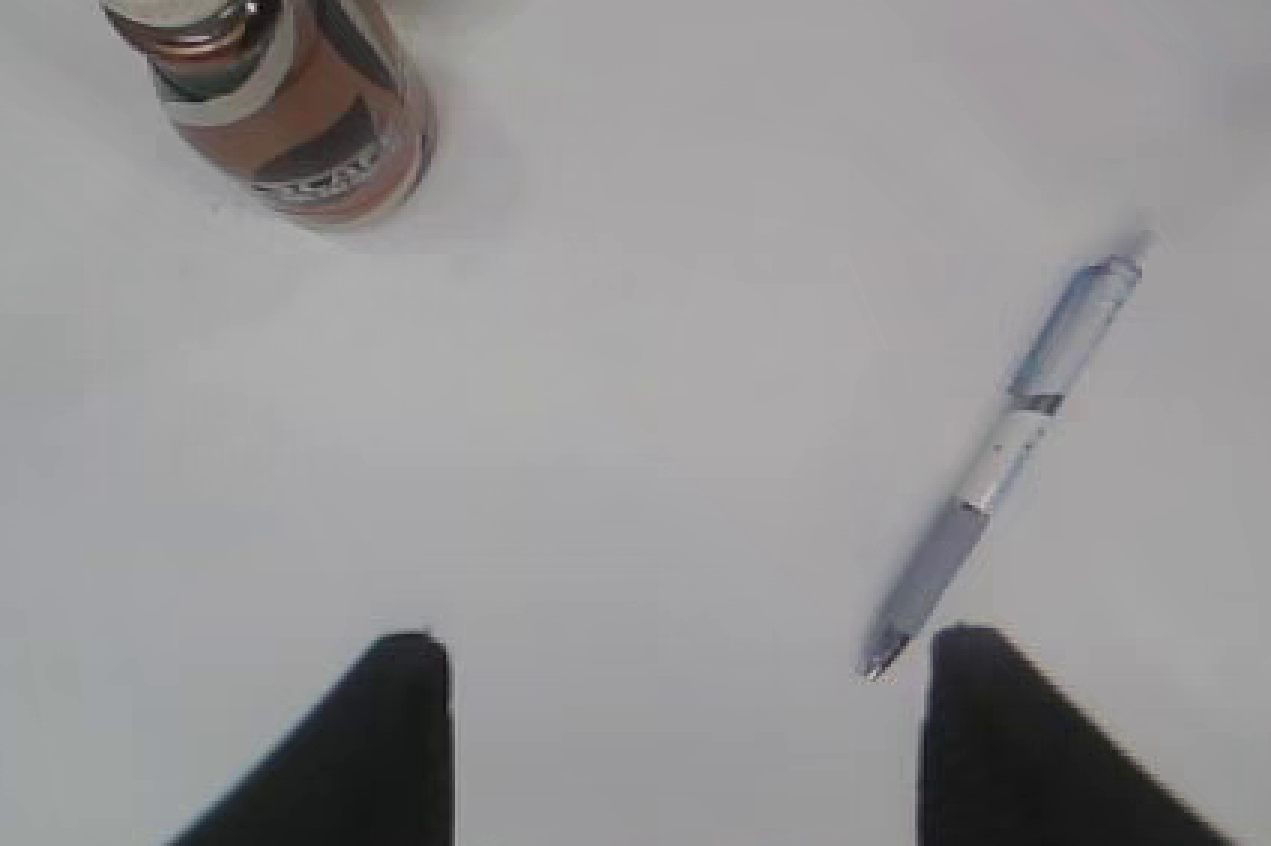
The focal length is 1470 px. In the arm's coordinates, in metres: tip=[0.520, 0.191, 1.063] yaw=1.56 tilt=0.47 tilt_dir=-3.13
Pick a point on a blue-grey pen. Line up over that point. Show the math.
Blue-grey pen: pixel (1099, 291)
Where the gripper would land: (683, 571)
Gap right in the picture ≈ 0.117 m
Gap up in the picture ≈ 0.080 m
Picture right, in the arm's axes = (cos(yaw), sin(yaw)) = (cos(1.56), sin(1.56)) = (0.011, 1.000)
Picture up, in the arm's axes = (-sin(yaw), cos(yaw)) = (-1.000, 0.011)
Move = gap right × picture right + gap up × picture up = 0.117 × (0.011, 1.000) + 0.080 × (-1.000, 0.011) = (-0.079, 0.118) m
Goal = tip + move = (0.520, 0.191) + (-0.079, 0.118) = (0.441, 0.309) m
Length of the move = √((-0.079)² + 0.118²) = 0.142 m
Lined up already (within 0.02 m)? 0.142 ≥ 0.02, so no
